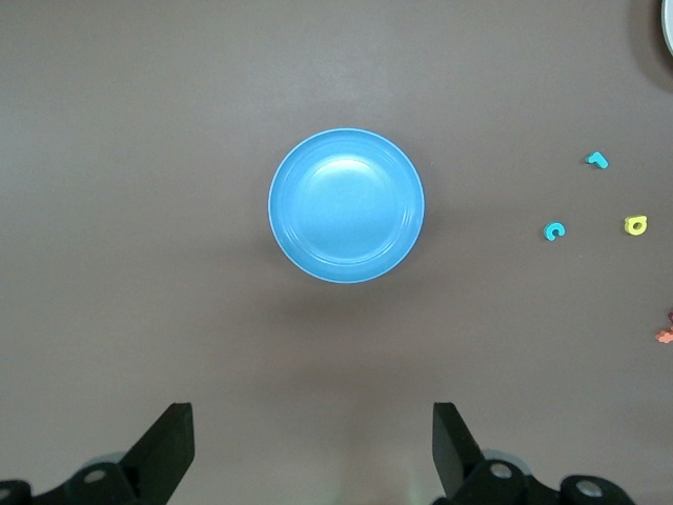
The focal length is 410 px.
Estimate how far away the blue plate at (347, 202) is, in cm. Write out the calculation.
Physical size ≈ 19.7 cm
Edge pixels: (268, 205), (424, 205)
Apparent size = 424 − 268 = 156 px
Distance = focal length × physical size ÷ apparent size = 410 × 19.7 ÷ 156 = 51.8 cm
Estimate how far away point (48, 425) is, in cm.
62.1
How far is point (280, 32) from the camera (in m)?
0.49
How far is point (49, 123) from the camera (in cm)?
51.2
